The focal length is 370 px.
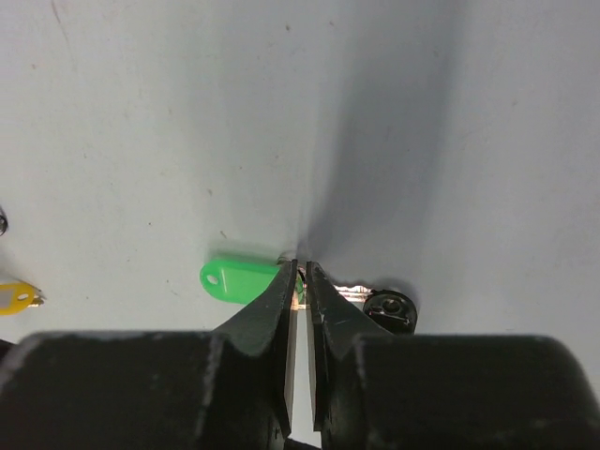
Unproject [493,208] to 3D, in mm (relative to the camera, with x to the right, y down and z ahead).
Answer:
(66, -6, 126)

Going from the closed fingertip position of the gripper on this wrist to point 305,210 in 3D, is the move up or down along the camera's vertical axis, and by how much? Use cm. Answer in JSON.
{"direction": "up", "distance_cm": 2.4}

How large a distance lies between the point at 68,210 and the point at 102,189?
3.1 centimetres

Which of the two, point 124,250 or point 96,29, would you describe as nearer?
point 96,29

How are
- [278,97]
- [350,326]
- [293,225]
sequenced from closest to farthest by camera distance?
1. [350,326]
2. [278,97]
3. [293,225]

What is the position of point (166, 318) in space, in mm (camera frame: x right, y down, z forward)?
(-79, 52, 209)

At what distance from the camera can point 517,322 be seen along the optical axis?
0.142 metres

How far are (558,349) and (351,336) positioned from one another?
1.82 inches

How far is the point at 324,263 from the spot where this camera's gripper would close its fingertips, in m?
0.013

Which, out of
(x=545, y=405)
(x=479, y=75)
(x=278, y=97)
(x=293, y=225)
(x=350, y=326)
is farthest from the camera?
(x=293, y=225)

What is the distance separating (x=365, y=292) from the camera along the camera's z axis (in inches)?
6.18

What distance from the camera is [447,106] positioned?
117mm

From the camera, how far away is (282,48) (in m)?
0.125

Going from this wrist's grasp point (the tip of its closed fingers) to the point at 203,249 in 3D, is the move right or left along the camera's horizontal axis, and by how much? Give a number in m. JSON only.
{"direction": "left", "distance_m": 0.047}

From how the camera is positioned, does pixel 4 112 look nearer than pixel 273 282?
No

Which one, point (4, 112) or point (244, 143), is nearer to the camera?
point (244, 143)

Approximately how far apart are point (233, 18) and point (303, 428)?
0.216 metres

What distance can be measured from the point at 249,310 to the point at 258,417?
1.39 inches

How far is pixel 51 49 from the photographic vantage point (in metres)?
0.154

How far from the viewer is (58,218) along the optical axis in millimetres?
198

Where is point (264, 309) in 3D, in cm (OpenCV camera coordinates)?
(-1.0, 2.1, 9.4)

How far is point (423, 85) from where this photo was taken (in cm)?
11.7

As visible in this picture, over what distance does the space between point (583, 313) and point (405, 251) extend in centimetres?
6.7

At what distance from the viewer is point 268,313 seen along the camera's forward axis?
0.300 feet

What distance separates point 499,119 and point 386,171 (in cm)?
3.9

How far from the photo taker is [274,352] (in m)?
0.071

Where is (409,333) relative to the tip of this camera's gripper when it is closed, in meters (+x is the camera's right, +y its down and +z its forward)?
(0.045, 0.027, 0.003)
